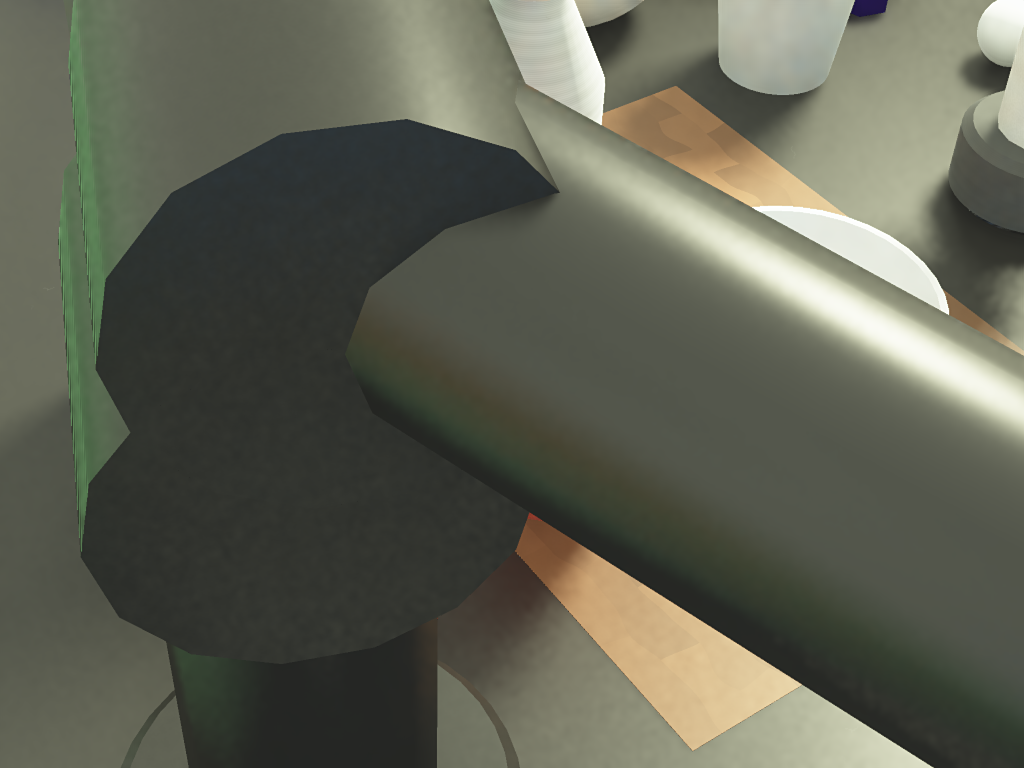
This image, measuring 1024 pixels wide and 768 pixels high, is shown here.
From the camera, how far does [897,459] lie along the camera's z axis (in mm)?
252

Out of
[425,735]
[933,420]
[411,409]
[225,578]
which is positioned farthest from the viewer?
[425,735]

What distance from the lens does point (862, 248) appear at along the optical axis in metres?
0.67

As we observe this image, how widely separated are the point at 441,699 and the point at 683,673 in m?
0.09

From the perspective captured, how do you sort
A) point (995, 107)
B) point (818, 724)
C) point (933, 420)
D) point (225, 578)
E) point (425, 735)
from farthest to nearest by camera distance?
1. point (995, 107)
2. point (818, 724)
3. point (425, 735)
4. point (225, 578)
5. point (933, 420)

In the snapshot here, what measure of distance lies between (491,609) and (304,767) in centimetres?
16.5

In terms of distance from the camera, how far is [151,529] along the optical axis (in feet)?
1.00

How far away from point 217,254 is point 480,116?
48 millimetres

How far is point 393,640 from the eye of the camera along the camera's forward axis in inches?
14.83

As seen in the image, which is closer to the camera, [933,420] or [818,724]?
[933,420]

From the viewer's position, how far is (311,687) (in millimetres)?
373

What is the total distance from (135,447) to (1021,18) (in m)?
0.61

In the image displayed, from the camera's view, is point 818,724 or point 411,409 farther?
point 818,724

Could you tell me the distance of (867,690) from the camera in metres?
0.26

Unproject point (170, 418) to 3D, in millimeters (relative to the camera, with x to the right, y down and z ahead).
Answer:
(-59, 6, 287)

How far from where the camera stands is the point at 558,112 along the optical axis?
29.3 cm

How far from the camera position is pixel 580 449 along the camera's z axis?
0.882 ft

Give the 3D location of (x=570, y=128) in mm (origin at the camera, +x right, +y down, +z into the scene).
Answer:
(10, -44, 287)

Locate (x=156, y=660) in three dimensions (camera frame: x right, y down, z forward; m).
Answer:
(-0.115, 0.089, 0.533)

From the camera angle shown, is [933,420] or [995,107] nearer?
[933,420]

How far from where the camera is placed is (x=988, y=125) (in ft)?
2.32

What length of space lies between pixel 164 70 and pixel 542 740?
11.69 inches

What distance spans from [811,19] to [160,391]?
1.742 ft
